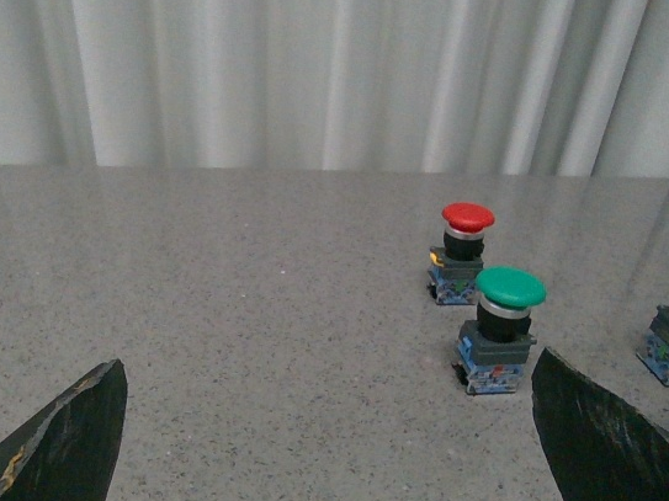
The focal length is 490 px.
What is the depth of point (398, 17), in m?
0.609
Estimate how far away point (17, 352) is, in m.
0.335
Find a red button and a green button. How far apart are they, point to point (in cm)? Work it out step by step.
Red button: pixel (466, 217), depth ≈ 36.1 cm
Green button: pixel (506, 286), depth ≈ 27.7 cm
Gap across the image ≈ 4.9 cm
Depth gap = 36.1 - 27.7 = 8.4 cm
Straight-line distance = sqrt(gap across the image^2 + depth gap^2) = sqrt(4.9^2 + 8.4^2) = 9.7 cm
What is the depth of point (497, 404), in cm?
30.0
